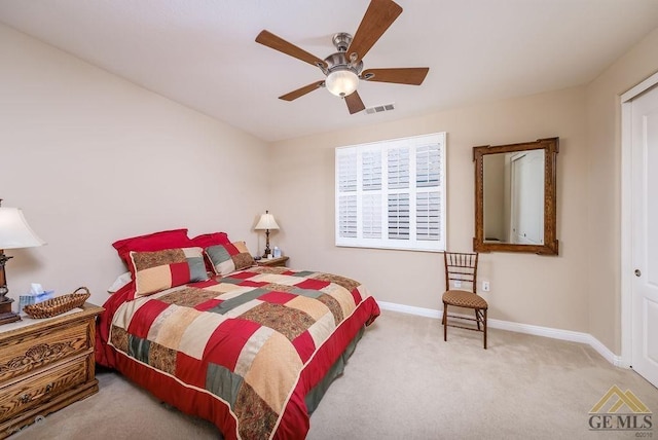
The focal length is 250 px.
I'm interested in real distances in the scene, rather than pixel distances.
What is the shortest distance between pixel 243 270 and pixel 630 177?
12.1 feet

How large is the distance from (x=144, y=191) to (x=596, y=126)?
14.8 feet

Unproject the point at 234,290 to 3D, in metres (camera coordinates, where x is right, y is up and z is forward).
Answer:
(-0.81, -0.61, 2.15)

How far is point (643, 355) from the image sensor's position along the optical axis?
198cm

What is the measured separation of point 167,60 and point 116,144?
0.94 meters

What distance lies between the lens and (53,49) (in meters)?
1.99

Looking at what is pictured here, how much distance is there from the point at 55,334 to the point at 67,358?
0.20m

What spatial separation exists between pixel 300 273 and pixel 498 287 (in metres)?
2.27

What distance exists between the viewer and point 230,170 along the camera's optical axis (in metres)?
3.60

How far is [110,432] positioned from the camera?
151 centimetres

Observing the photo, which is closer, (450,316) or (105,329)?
(105,329)

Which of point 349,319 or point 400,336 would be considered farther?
point 400,336

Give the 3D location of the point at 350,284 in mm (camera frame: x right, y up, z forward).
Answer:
(209, -638, 2484)

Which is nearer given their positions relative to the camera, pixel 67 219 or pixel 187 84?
pixel 67 219

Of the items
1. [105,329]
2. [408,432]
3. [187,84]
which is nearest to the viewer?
[408,432]

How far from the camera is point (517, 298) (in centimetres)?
280

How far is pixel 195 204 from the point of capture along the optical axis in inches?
123

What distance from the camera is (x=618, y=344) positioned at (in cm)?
214

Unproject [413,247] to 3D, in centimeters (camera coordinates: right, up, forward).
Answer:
(111, -36, 328)

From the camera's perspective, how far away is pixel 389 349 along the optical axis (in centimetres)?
245

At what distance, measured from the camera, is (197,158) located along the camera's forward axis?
10.3 feet

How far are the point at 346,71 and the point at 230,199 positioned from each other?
8.50 ft

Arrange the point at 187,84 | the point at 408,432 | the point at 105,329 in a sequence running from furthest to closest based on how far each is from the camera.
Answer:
1. the point at 187,84
2. the point at 105,329
3. the point at 408,432
